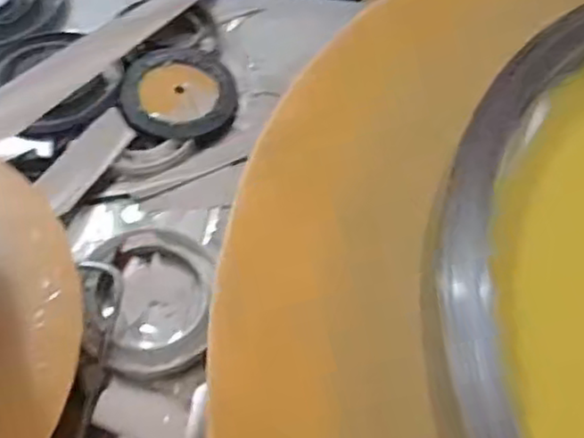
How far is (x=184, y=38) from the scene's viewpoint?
29.78 inches

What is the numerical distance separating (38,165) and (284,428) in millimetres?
327

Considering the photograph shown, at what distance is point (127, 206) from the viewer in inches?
24.69

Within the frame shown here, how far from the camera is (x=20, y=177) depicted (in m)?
0.57

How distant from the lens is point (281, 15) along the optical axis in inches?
31.37

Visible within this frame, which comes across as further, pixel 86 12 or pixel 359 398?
pixel 86 12

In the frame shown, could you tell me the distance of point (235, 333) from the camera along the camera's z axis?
1.635ft

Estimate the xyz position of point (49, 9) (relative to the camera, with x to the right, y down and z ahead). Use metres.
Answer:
(-0.288, -0.249, 0.762)

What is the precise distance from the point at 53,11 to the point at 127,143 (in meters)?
0.23

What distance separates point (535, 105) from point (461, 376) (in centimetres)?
27.1

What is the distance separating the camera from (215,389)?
47.9 centimetres

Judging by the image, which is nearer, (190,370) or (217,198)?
(190,370)

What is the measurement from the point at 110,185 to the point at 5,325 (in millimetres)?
186

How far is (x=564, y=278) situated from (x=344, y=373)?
51.0 cm

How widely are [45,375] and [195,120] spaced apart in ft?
0.97

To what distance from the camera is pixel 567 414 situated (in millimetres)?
893

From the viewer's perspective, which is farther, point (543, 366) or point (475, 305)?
point (543, 366)

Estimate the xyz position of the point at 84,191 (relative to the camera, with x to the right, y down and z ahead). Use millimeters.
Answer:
(-197, -26, 619)

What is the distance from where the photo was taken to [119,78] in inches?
27.09

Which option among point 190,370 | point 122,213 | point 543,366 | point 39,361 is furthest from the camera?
point 543,366

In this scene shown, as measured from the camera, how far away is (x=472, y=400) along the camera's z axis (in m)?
0.47

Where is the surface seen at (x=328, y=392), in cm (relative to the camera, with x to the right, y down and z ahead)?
(2.2, 11.9, 49.2)

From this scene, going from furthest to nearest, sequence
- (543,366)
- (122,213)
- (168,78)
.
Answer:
1. (543,366)
2. (168,78)
3. (122,213)
